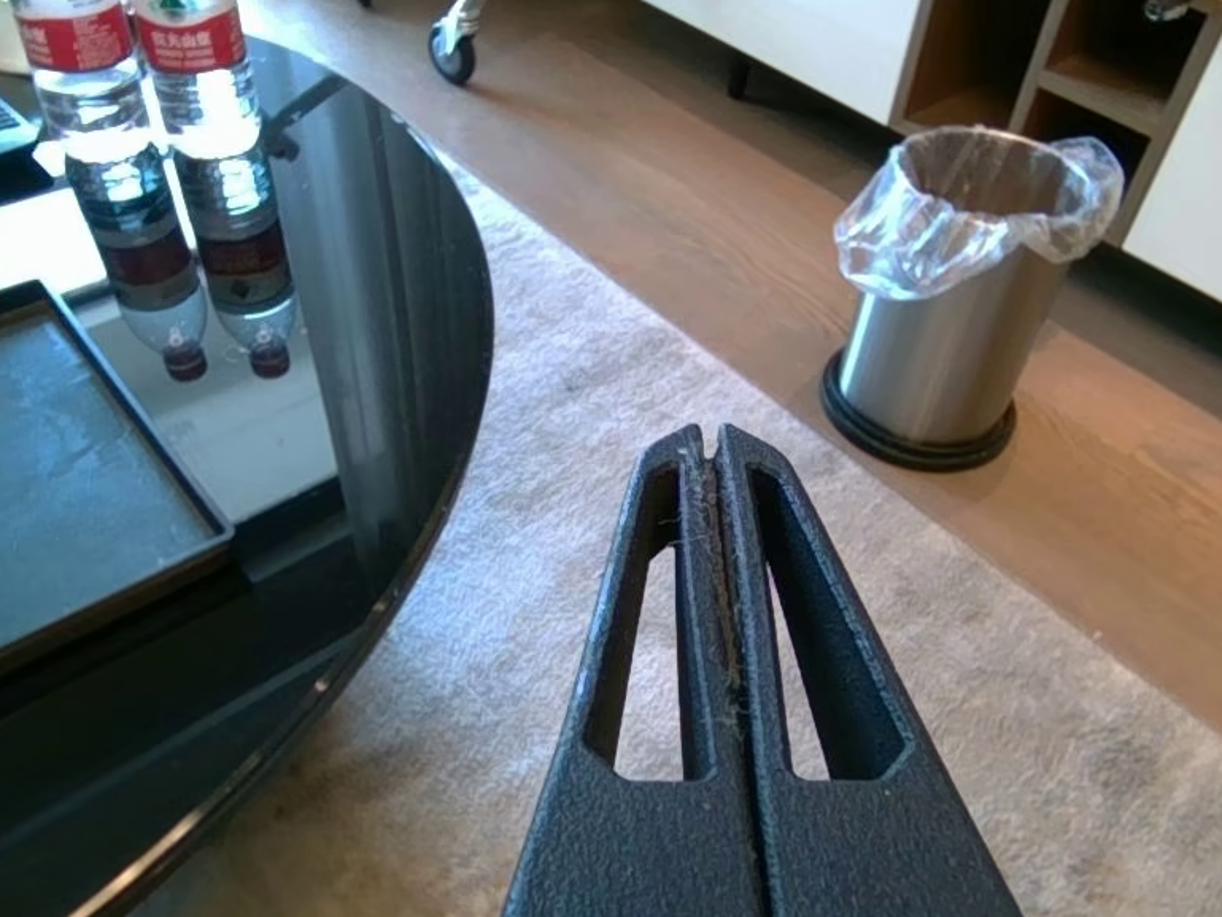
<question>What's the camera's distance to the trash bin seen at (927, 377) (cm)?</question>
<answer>111.3 centimetres.</answer>
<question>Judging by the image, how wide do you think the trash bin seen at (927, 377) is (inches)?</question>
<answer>9.3 inches.</answer>
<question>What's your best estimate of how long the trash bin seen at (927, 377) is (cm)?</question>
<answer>36.1 centimetres.</answer>
